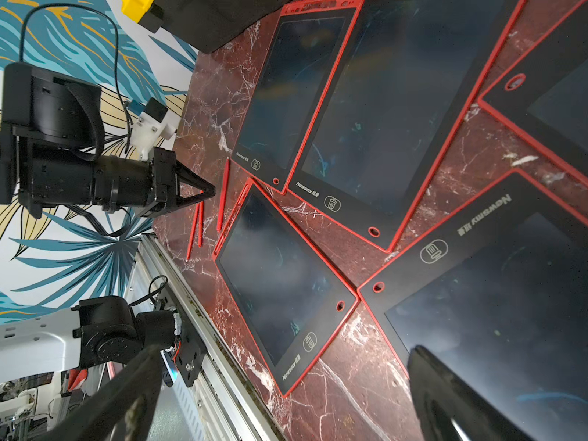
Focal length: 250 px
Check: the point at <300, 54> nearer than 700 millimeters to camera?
yes
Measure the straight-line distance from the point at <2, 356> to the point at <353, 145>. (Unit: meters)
0.454 meters
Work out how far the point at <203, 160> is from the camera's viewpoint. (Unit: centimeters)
47.1 centimeters
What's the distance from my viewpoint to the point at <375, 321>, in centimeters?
21.8 centimeters
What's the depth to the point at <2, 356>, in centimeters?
27.2 centimeters
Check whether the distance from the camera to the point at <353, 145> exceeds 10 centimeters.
yes
